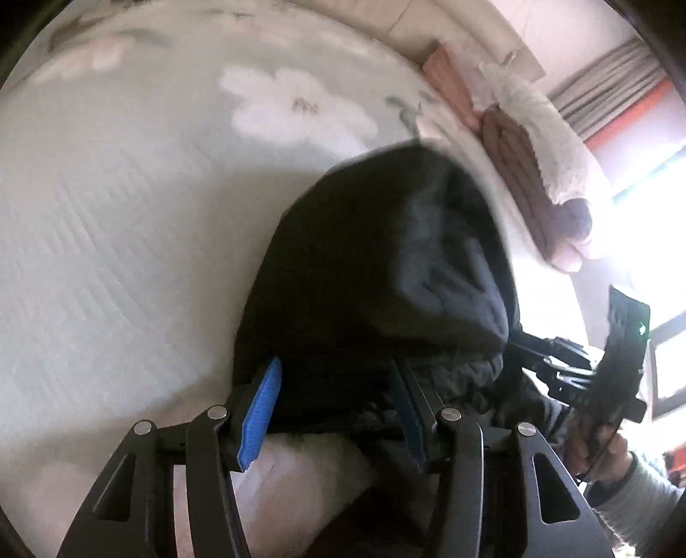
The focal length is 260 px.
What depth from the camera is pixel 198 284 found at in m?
0.117

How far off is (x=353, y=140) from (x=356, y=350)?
0.728ft

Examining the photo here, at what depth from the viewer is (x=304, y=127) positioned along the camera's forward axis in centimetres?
20.8

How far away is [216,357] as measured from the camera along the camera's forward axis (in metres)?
0.110

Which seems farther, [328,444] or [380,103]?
[380,103]

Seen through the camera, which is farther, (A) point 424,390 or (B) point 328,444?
(B) point 328,444

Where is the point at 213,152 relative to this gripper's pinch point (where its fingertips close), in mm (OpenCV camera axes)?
(-85, -130, 18)

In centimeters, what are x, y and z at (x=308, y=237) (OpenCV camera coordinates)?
(-1.4, -2.5, 12.0)

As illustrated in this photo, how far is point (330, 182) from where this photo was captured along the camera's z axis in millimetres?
132

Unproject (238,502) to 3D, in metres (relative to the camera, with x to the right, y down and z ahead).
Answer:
(-0.045, 0.095, 0.085)

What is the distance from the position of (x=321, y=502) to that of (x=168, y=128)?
255 mm

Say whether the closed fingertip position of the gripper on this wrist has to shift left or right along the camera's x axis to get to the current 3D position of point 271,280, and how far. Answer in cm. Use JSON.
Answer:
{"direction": "left", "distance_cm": 3.0}

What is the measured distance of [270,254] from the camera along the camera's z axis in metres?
0.125

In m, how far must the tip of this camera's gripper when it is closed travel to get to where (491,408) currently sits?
0.158

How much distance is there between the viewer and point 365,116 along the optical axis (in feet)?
0.926

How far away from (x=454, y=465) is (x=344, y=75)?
0.488 meters

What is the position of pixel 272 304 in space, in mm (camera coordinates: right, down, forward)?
(-29, 5, 115)

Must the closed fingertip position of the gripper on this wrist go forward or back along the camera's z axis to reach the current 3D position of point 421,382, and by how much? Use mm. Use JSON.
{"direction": "back", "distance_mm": 40}

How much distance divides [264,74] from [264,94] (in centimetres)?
5.8

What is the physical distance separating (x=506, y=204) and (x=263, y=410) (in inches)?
25.14

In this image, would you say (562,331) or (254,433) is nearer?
(254,433)

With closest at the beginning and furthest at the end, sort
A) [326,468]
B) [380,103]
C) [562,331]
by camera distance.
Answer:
1. [326,468]
2. [380,103]
3. [562,331]

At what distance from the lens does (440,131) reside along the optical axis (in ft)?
1.466

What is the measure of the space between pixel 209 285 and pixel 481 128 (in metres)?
0.988

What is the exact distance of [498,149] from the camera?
0.653 metres

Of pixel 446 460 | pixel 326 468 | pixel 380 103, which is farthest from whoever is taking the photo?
pixel 380 103

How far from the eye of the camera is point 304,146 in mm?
196
